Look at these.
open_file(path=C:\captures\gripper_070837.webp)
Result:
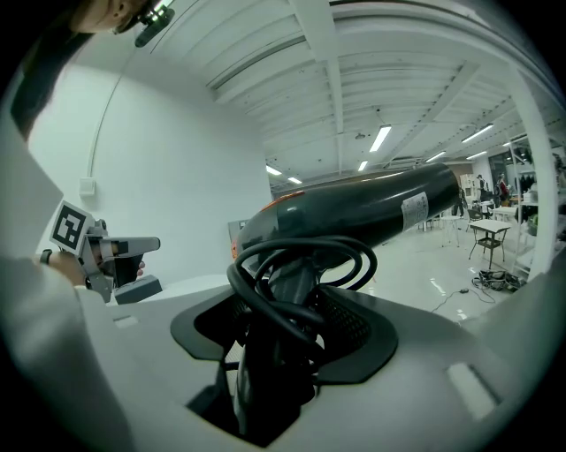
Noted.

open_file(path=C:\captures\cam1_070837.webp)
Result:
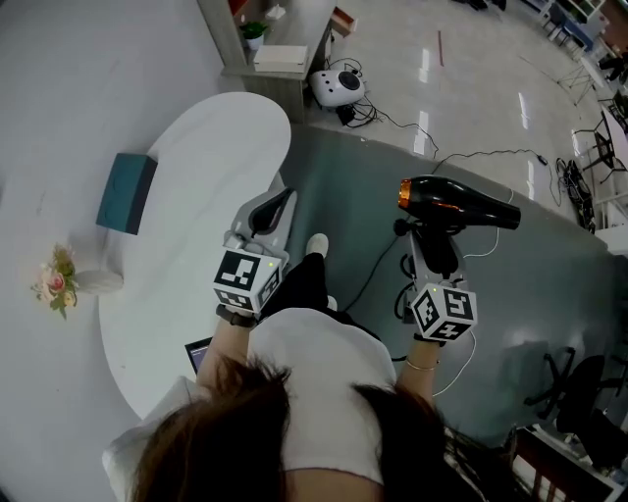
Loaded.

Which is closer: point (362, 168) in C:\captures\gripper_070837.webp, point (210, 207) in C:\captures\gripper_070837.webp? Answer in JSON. {"result": "point (210, 207) in C:\\captures\\gripper_070837.webp"}
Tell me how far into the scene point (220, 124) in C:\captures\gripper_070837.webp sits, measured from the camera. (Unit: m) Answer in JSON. {"result_m": 1.16}
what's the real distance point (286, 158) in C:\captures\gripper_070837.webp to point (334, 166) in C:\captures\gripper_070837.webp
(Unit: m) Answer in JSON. {"result_m": 2.19}
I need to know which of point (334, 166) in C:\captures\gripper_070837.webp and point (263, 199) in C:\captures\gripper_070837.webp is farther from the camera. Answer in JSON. {"result": "point (334, 166) in C:\\captures\\gripper_070837.webp"}
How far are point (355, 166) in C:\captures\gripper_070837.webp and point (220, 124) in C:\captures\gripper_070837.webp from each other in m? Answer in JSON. {"result_m": 5.09}
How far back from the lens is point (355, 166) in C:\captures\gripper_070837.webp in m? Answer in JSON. {"result_m": 4.69}
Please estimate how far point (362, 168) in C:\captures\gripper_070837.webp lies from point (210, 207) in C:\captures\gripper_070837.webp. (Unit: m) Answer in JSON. {"result_m": 5.05}
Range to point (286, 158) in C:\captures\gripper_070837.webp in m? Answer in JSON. {"result_m": 3.56}
